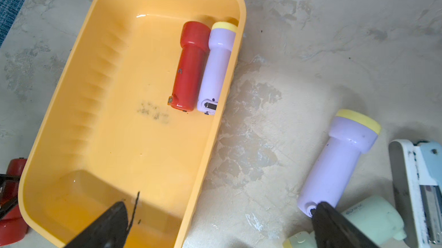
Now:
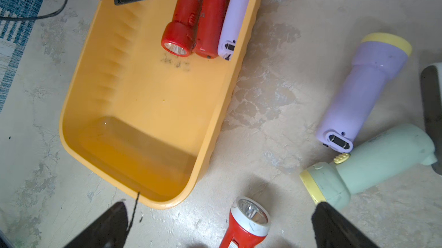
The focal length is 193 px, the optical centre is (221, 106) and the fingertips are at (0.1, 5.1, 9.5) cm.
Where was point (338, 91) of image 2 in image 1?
[317, 158]
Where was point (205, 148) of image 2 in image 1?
[190, 211]
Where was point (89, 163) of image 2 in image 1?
[52, 236]
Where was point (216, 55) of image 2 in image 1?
[195, 111]
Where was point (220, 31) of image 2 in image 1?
[198, 89]
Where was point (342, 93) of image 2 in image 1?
[321, 164]
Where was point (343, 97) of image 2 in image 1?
[322, 169]
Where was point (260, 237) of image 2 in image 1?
out of view
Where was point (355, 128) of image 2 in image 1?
[334, 201]
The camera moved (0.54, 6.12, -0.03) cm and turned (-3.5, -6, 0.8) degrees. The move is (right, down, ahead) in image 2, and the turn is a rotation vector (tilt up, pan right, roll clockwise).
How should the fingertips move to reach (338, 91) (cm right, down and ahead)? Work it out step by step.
Same point in image 1: (317, 158)
Lens distortion: small, but non-square pixels can throw off triangulation
Depth ≈ 24.0 cm
Right of the camera = (x - centre x) · depth / focal length = (338 - 221) · 24.0 / 193 = 14.5 cm
Down from the camera = (y - centre y) · depth / focal length = (91 - 106) · 24.0 / 193 = -1.9 cm
From the fingertips = (right, down, depth) - fingertips = (14.5, -1.9, 24.0) - (0.1, 5.1, 9.5) = (14.4, -7.0, 14.5) cm
Would the fingertips close on that exact spot? no
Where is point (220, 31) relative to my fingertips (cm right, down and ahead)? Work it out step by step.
Same point in image 1: (198, 89)
Lens distortion: small, but non-square pixels can throw off triangulation
Depth ≈ 28.7 cm
Right of the camera ≈ -0.2 cm
Down from the camera ≈ -10.4 cm
From the fingertips = (right, down, depth) - fingertips = (-0.2, -10.4, 28.7) - (0.1, 5.1, 9.5) = (-0.3, -15.5, 19.2) cm
Would the fingertips close on that exact spot? no
